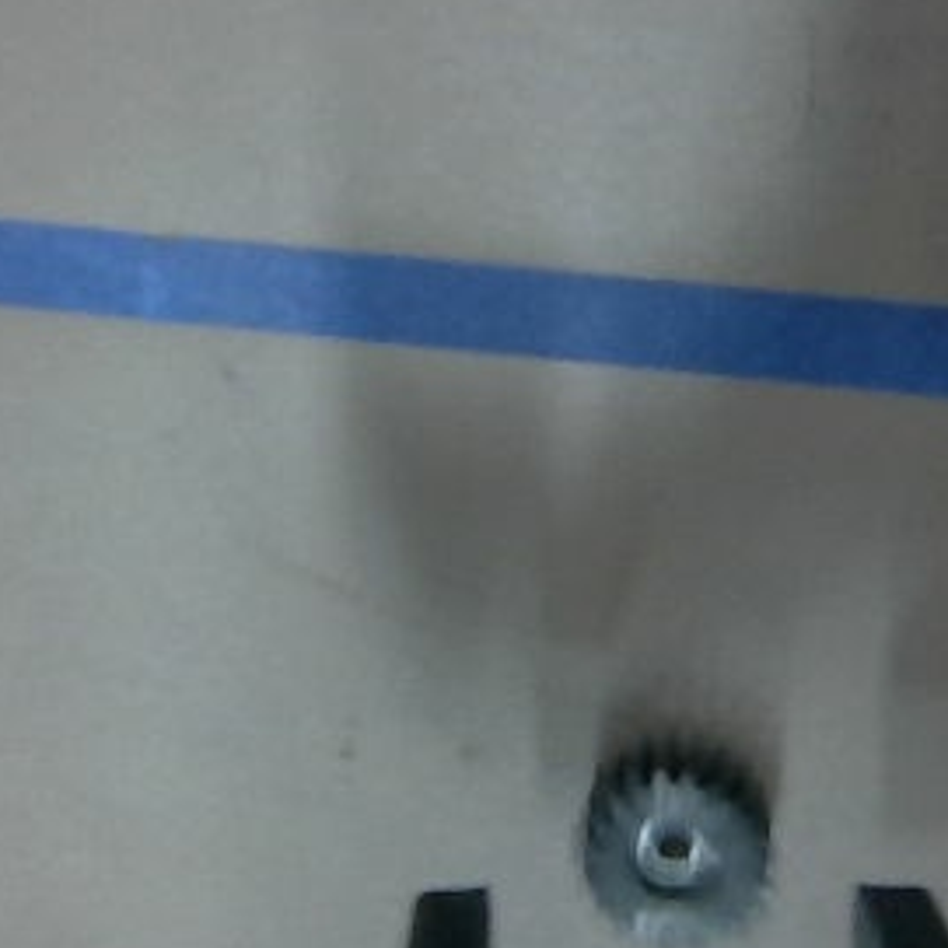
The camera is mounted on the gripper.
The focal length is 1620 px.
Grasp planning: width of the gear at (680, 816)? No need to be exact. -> 21mm
